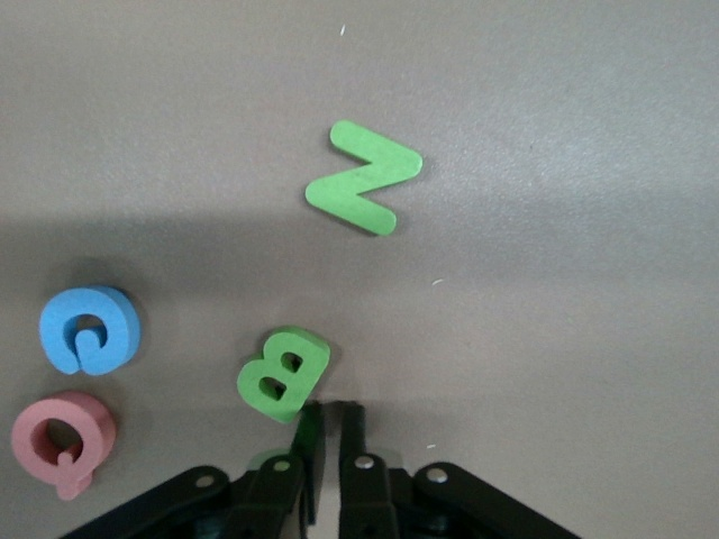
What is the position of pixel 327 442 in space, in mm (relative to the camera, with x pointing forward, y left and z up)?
(161, 13, -64)

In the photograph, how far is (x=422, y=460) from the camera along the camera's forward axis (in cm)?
16.2

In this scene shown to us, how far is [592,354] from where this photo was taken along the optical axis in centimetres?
15.6

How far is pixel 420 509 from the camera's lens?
106 millimetres

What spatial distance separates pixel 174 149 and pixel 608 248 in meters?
0.154

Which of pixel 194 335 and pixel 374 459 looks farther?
pixel 194 335

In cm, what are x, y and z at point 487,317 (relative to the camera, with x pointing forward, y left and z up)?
(15.5, -4.4, -1.6)

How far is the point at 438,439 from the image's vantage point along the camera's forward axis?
161 millimetres

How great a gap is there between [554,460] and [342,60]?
0.534 feet

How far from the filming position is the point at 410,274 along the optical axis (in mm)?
153

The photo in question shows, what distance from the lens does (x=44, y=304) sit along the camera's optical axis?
15.5 cm

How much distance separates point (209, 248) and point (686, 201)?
16.7 centimetres

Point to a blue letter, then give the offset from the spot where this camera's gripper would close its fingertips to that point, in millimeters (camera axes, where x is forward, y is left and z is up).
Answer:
(88, 329), offset (-16, 83, 40)

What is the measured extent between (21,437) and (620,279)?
22.0cm

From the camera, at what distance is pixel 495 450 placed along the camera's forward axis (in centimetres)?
16.1

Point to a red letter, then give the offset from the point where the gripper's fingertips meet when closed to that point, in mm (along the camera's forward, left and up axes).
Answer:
(62, 440), offset (-2, 102, -4)

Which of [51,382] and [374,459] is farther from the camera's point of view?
[51,382]

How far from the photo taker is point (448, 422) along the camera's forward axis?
16.0 centimetres
